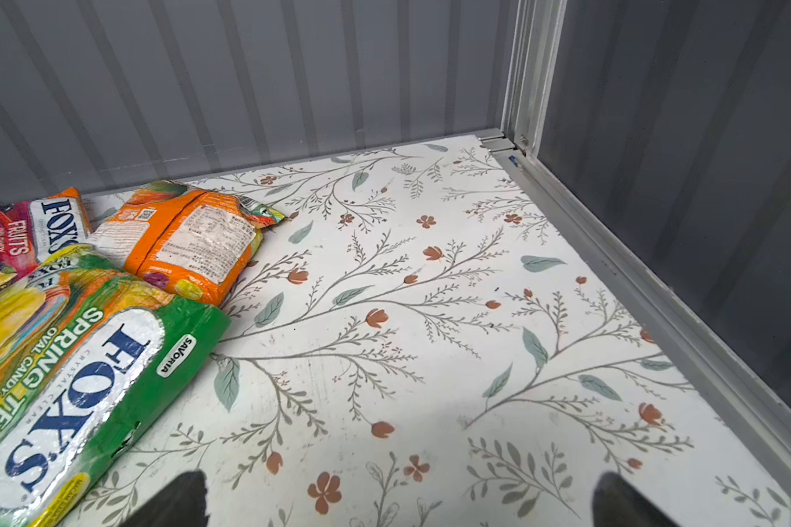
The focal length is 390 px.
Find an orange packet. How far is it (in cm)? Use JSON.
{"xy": [184, 236], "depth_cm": 28.5}
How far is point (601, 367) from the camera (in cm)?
23.1
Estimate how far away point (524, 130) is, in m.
0.49
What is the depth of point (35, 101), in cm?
37.3
